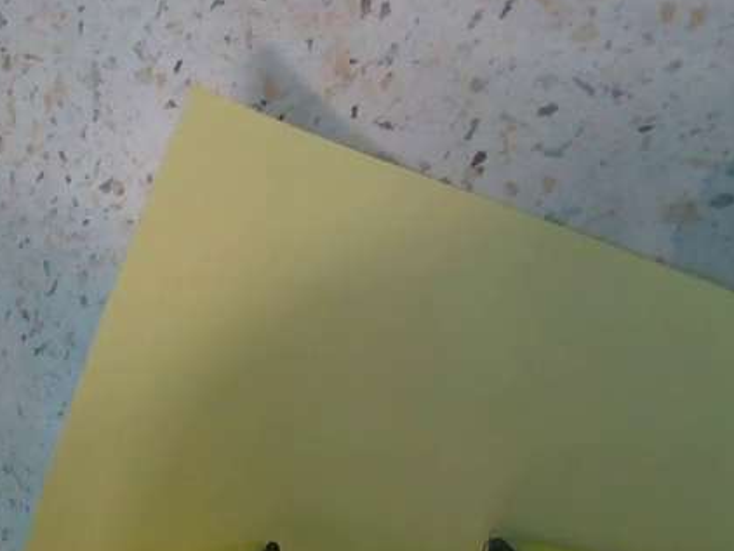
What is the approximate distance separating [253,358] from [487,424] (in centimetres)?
3.9

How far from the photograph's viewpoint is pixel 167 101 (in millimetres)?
118

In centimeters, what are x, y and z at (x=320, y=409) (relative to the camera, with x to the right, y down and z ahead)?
(-0.7, 2.0, 10.1)

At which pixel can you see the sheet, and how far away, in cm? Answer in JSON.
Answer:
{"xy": [465, 388], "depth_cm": 9.0}

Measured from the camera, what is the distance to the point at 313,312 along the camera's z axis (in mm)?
101

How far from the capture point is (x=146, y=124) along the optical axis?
0.397ft

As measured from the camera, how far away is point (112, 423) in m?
0.122

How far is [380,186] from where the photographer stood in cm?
9.7

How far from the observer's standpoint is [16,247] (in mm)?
141

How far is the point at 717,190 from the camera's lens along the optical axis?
76 mm

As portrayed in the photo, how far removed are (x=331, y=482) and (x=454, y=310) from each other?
3.3 cm

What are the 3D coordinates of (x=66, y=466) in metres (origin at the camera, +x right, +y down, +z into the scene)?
(-0.058, 0.037, 0.129)

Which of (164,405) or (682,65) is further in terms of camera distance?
(164,405)

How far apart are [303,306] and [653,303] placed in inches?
1.92

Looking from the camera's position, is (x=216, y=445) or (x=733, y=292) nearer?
(x=733, y=292)

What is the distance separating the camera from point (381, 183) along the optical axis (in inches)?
3.81

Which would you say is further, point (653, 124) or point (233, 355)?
point (233, 355)

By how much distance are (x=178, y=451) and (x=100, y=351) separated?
0.024 meters
